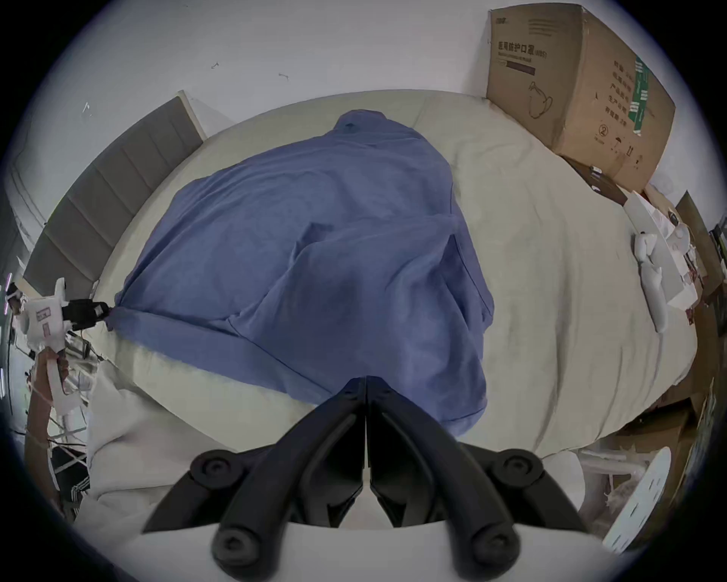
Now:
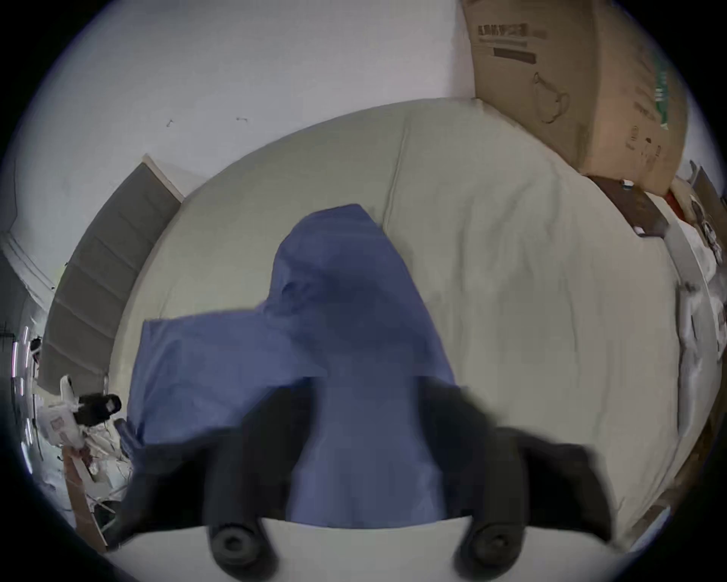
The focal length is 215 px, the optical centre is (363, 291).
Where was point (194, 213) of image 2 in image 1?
[225, 141]
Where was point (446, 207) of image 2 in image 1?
[447, 140]
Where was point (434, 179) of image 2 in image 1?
[441, 129]
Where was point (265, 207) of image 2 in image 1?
[310, 131]
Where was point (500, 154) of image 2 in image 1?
[490, 128]
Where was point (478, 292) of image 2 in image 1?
[466, 171]
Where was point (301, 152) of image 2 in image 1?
[338, 107]
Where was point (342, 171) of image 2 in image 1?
hidden
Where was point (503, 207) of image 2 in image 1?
[485, 147]
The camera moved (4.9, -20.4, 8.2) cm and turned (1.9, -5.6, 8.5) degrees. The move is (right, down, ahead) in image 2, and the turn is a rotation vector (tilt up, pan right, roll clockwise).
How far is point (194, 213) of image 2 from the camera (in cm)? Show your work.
In image 1: (225, 141)
Lens distortion: too large to triangulate
Depth by eye ≈ 57.6 cm
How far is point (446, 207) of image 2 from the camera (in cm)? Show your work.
In image 1: (447, 140)
Lens distortion: too large to triangulate
Depth by eye ≈ 25.2 cm
